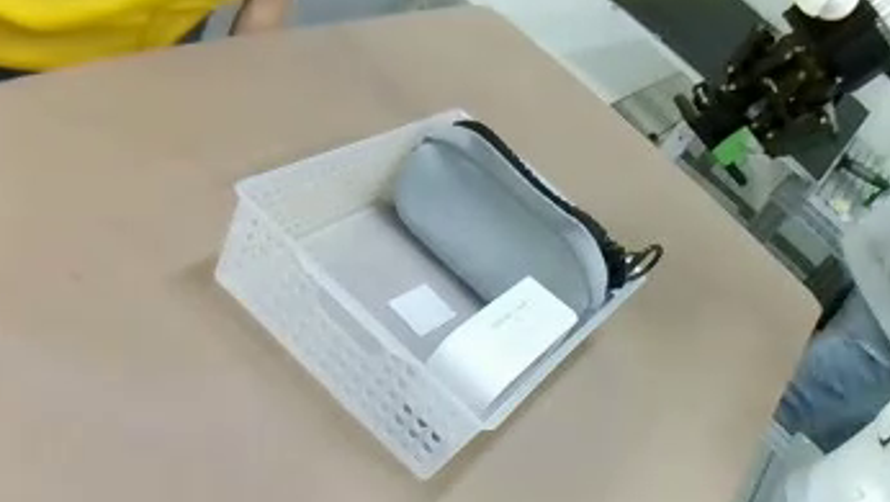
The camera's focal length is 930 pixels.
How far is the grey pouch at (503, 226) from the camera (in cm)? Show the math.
Physical size ~ 18.5 cm
Endpoints: (408, 160), (607, 298)
Size in the image = sqrt((607 - 408)**2 + (298 - 160)**2) = 242 px
Distance = focal length * physical size / size in the image = 930 * 18.5 / 242 = 71.1 cm
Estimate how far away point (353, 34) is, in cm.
92.9
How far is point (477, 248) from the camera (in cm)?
71.0
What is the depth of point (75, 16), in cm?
68.9
